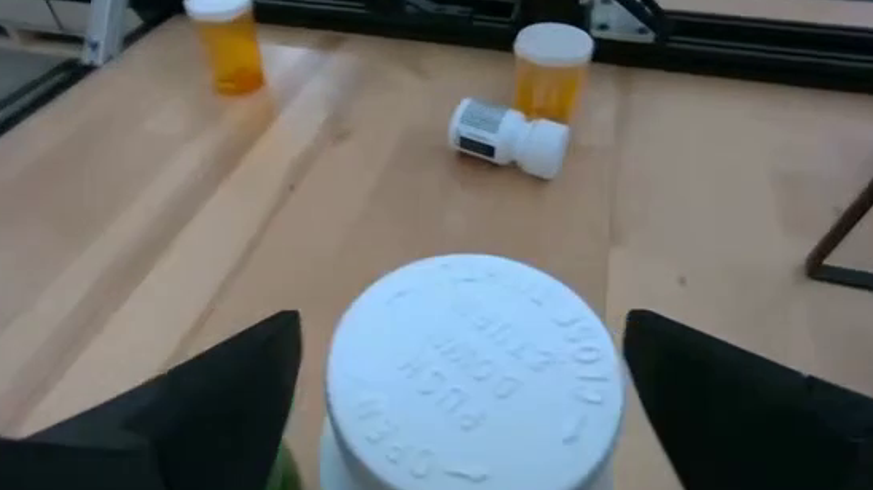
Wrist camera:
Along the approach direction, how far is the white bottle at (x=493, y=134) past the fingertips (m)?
0.216 meters
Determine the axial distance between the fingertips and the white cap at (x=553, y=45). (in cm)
23.3 centimeters
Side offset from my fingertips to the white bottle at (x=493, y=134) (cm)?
3.7 centimeters right
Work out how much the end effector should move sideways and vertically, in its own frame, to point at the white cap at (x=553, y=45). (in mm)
73 millimeters right, then 57 millimeters up
